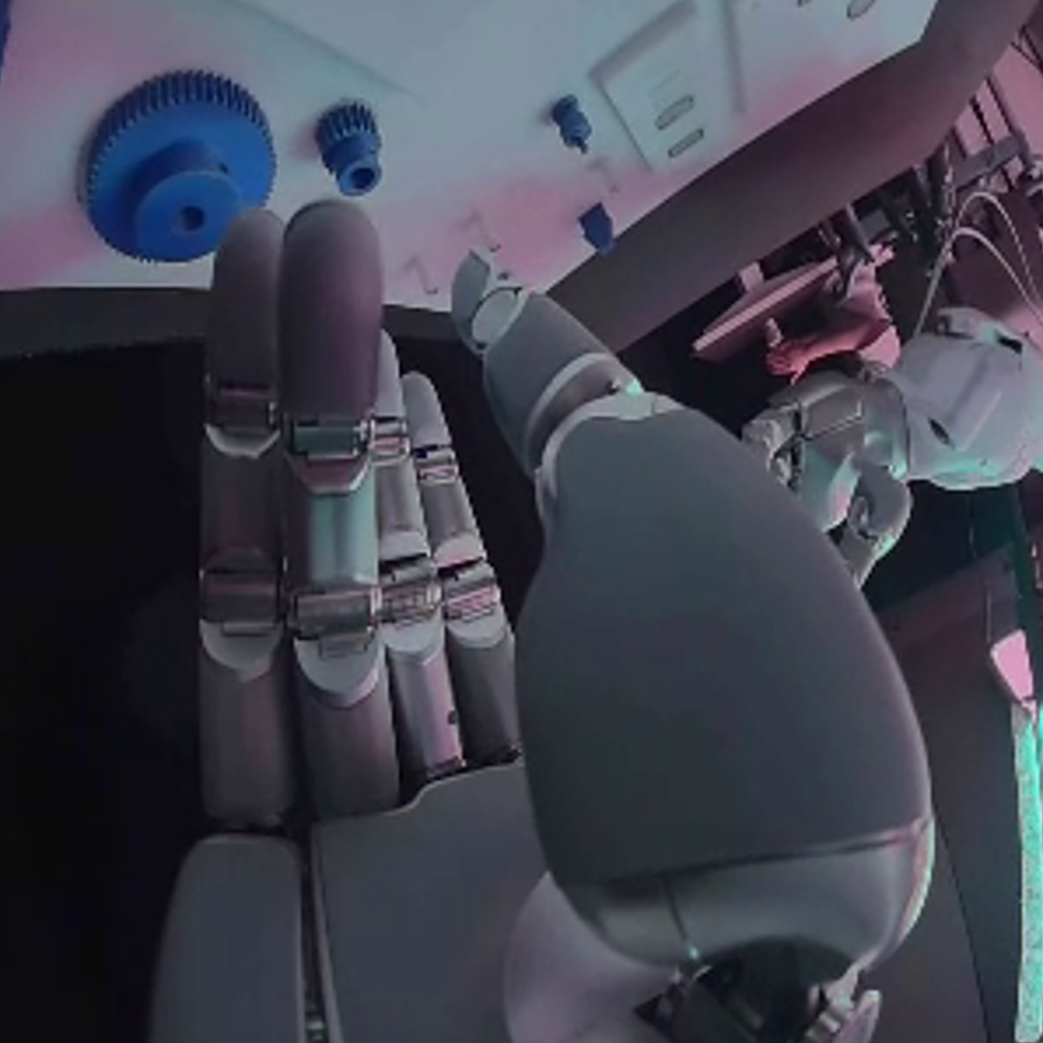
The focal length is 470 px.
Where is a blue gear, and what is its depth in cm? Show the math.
Location: (351, 145)
Opposite edges: (339, 111), (366, 194)
Size in pixels = √((366 − 339)² + (194 − 111)²) = 87 px
Real size ≈ 2.6 cm
Depth = focal length × real size / size in pixels = 470 × 2.6 / 87 = 14.0 cm
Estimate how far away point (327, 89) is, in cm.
12.0
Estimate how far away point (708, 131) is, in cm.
24.3
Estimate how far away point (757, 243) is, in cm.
55.0
